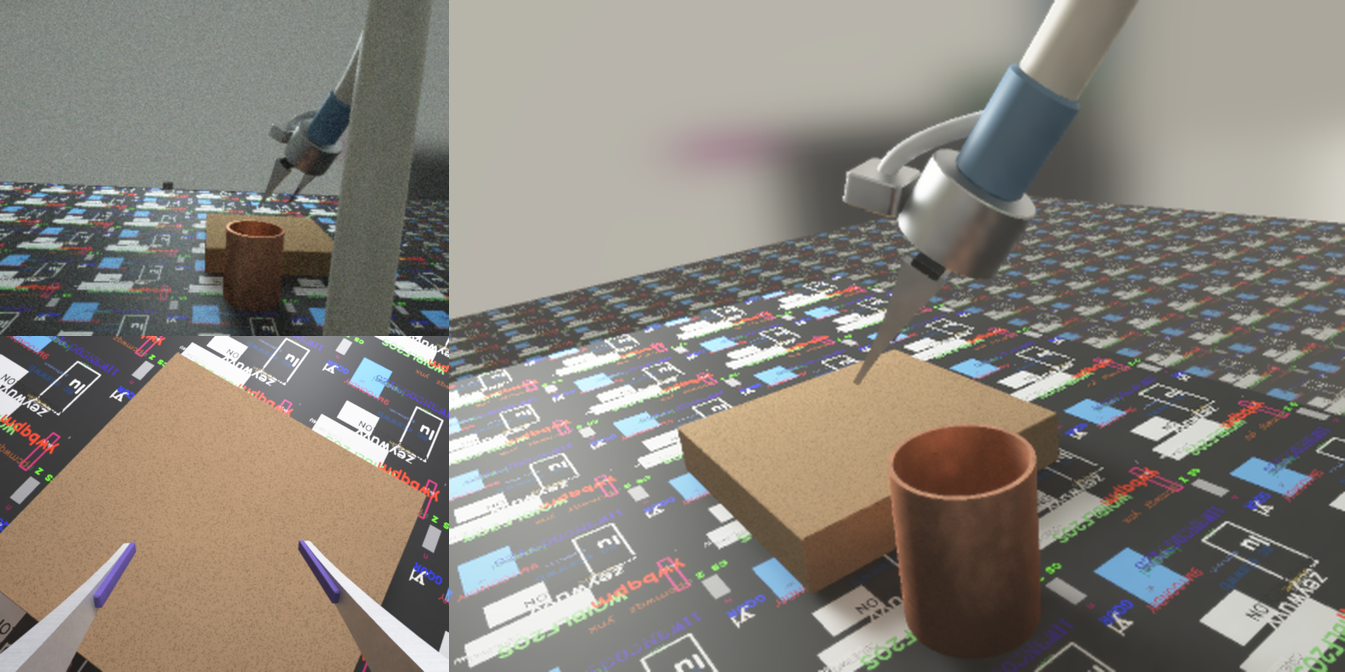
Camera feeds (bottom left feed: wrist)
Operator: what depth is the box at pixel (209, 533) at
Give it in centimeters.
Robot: approx. 18.4 cm
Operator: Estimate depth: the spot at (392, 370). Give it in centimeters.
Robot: approx. 30.1 cm
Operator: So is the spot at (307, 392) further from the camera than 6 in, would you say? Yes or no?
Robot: yes
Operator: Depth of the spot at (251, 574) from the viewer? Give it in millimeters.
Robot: approx. 177 mm
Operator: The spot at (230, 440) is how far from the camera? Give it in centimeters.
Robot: approx. 20.8 cm
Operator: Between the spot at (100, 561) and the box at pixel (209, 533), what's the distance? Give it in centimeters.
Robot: approx. 7.4 cm
